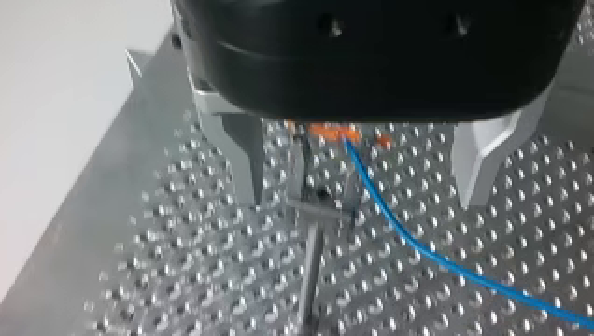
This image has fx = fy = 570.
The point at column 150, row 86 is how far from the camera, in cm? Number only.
45.1
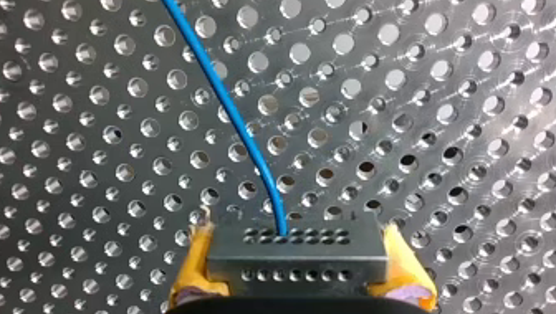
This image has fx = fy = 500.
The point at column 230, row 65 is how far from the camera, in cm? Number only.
23.4
